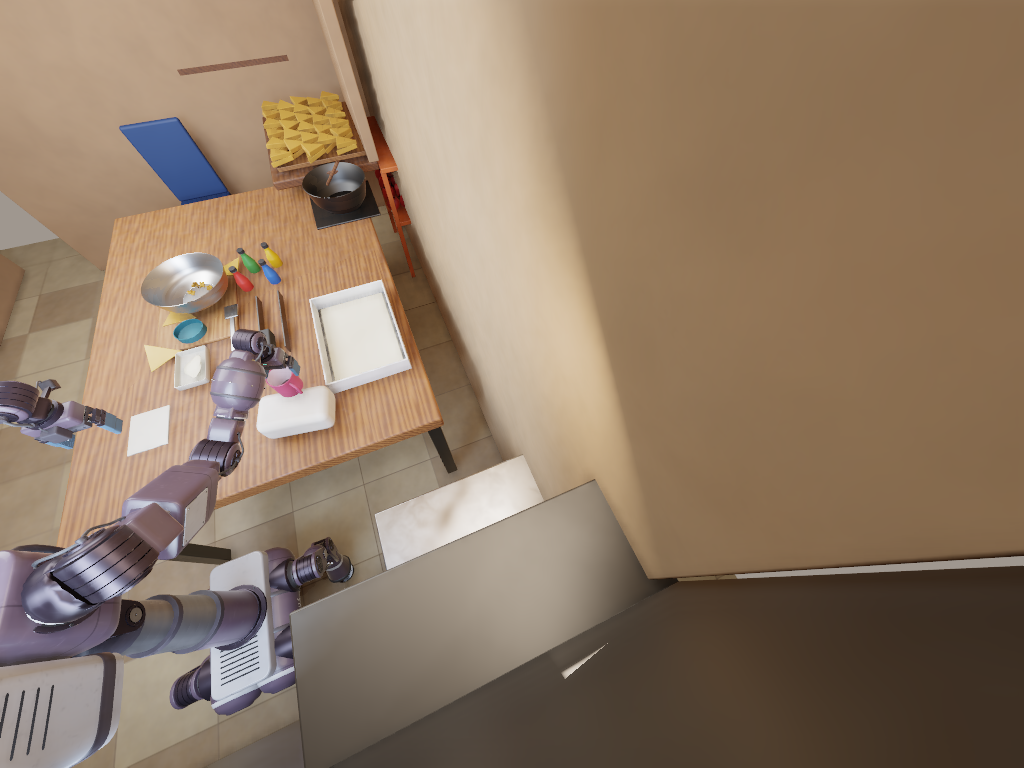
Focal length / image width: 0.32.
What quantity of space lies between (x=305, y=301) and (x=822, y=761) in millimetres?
2060

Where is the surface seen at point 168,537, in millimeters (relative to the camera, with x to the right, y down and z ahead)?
(-706, 316, 742)

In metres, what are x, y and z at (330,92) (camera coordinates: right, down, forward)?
(-1.294, -2.078, 2.572)

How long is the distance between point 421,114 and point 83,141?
2814 millimetres

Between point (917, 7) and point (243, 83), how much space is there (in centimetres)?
344.8

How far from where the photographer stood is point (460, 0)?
0.575m

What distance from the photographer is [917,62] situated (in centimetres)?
15.9

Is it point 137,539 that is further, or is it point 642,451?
point 137,539

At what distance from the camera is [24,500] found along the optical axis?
6.663 ft

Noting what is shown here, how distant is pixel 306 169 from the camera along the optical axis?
211.2 centimetres

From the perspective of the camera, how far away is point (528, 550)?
0.670 m

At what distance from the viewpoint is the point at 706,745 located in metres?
0.193

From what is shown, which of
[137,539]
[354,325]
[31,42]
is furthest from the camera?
[31,42]

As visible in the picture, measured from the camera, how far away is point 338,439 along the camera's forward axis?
1421 millimetres

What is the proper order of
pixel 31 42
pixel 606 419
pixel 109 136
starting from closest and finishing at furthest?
pixel 606 419 → pixel 31 42 → pixel 109 136

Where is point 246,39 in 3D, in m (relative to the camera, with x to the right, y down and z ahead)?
(-1.630, -2.115, 2.215)

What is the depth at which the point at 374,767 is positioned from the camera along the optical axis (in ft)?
1.391

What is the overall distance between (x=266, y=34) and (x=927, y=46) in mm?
3354

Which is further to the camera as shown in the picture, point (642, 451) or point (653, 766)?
point (642, 451)

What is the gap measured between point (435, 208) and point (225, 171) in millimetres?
2412

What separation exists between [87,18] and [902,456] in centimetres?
364.2

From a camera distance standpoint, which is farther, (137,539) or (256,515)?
(256,515)

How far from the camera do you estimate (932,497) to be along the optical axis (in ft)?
0.681
